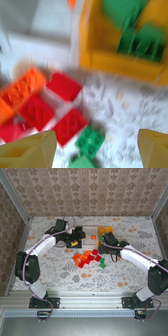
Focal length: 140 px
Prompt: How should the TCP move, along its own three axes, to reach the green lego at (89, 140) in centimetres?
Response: 0.9 centimetres to the left, 7.7 centimetres down and 6.7 centimetres forward

